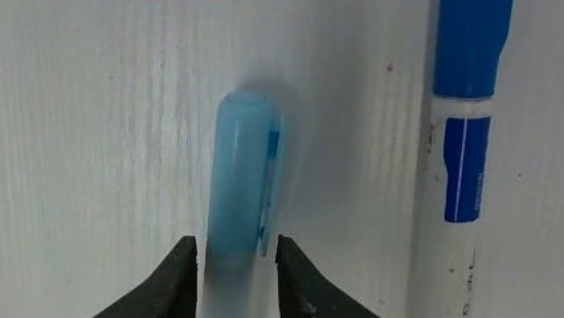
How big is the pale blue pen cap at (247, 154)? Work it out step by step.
True size ≈ 4.9 cm
Edge pixels: (239, 257), (253, 92)
Apparent size = √((253 − 239)² + (257 − 92)²) = 166 px
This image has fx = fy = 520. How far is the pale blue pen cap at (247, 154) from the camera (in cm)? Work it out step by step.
Depth = focal length × true size ÷ apparent size = 520 × 4.9 ÷ 166 = 15.3 cm
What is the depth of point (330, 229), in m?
0.157
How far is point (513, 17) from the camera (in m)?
0.132
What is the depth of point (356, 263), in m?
0.159
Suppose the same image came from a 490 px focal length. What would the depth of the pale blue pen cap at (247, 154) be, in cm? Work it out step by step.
Depth = focal length × true size ÷ apparent size = 490 × 4.9 ÷ 166 = 14.5 cm
